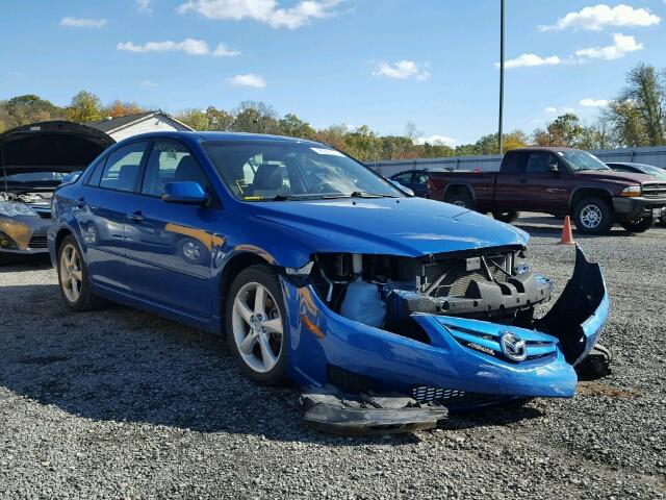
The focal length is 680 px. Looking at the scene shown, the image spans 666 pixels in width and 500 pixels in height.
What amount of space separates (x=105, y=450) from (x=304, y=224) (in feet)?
5.23

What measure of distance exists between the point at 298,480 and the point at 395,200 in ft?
7.84

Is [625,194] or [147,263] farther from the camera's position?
[625,194]

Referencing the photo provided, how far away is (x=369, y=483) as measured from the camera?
2.84 metres

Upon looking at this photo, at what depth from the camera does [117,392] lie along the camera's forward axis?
4.04m

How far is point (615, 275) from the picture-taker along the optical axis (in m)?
8.38

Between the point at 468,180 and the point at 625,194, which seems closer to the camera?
the point at 625,194

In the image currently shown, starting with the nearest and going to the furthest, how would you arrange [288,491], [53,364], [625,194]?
[288,491]
[53,364]
[625,194]

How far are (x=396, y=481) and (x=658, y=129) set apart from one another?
5597 centimetres

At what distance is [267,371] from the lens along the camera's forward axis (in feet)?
13.0

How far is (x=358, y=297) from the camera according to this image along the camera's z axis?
11.8ft

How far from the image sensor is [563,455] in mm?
3113

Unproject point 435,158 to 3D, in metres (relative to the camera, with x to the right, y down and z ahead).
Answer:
(5.83, -5.18, 38.44)

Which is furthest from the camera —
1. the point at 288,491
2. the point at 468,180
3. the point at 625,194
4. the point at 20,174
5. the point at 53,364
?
the point at 468,180

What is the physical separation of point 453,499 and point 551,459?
2.05 feet

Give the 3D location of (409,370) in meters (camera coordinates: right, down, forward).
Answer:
(0.38, 0.60, 3.36)

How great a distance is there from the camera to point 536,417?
361cm

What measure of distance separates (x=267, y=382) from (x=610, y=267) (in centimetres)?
667

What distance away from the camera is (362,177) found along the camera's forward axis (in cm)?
529

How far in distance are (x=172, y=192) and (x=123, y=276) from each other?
48.1 inches

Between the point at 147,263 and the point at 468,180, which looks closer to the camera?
the point at 147,263

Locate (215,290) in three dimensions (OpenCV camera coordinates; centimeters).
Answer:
(-75, 26, 434)

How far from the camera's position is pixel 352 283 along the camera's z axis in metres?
3.67
